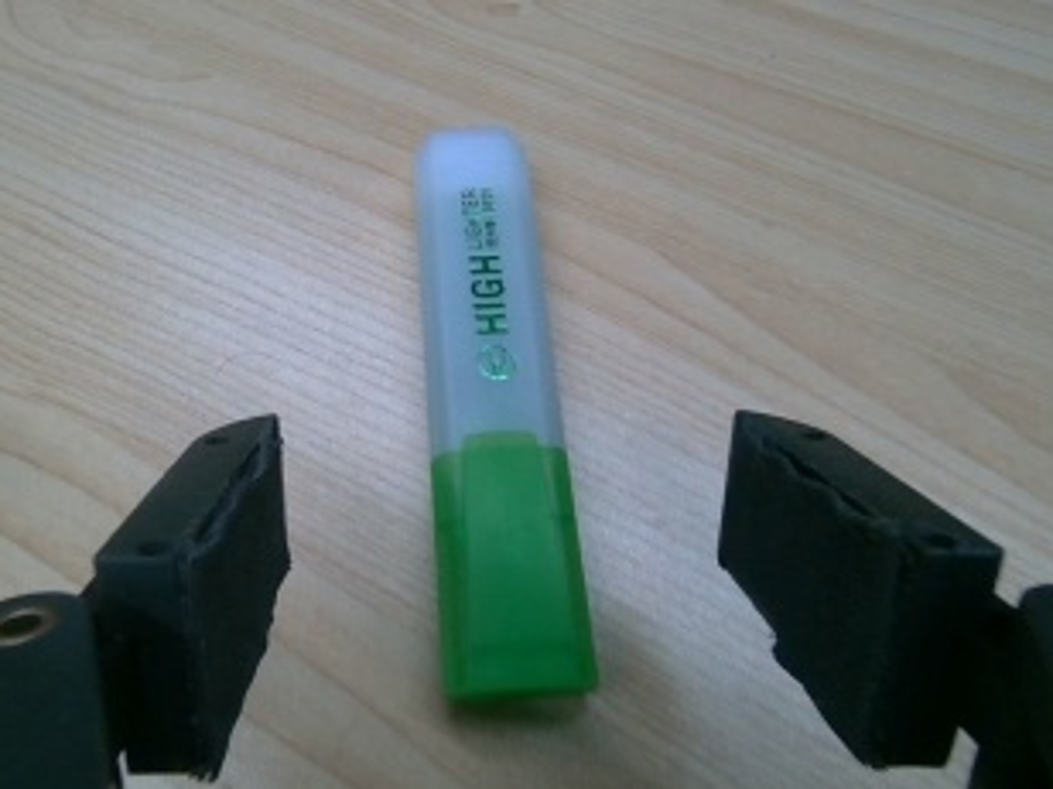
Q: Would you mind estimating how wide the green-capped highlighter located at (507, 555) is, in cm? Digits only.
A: 2.2
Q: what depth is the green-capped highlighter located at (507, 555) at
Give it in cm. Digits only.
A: 12.0
